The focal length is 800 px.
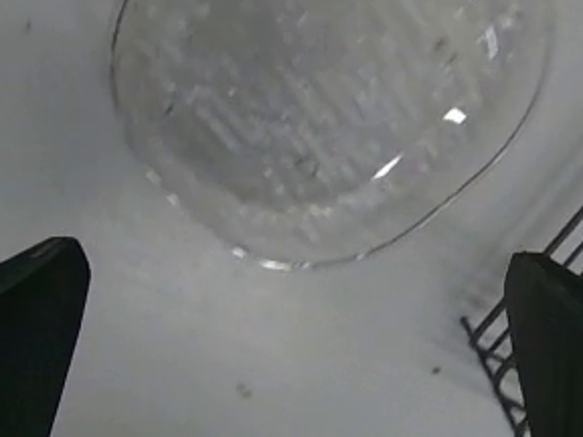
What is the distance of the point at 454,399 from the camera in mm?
383

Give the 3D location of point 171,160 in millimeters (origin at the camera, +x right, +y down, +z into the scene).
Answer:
(-41, -20, 273)

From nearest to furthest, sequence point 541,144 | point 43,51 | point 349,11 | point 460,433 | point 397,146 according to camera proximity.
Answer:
point 43,51 → point 349,11 → point 397,146 → point 541,144 → point 460,433

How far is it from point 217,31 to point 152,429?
170 millimetres

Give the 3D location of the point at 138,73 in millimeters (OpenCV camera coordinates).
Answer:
(-49, -46, 254)

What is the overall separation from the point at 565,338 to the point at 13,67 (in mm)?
189

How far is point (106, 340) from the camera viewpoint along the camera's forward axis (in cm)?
30.3

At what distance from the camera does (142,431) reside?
0.332 m

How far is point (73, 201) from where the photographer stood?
0.270 meters

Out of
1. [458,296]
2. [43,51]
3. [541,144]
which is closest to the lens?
[43,51]

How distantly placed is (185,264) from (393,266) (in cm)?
8.7

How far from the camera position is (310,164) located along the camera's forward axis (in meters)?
0.292

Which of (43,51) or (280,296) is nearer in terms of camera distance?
(43,51)

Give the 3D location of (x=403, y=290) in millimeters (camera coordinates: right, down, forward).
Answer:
(48, 30, 337)

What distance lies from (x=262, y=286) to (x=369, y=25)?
0.109 m

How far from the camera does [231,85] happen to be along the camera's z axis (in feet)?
0.873

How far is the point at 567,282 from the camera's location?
0.394ft

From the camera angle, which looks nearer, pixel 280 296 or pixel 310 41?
pixel 310 41

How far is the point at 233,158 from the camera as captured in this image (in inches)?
11.03

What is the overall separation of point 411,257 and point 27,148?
0.158 m

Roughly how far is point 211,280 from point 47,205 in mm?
68

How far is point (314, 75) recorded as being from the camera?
274mm
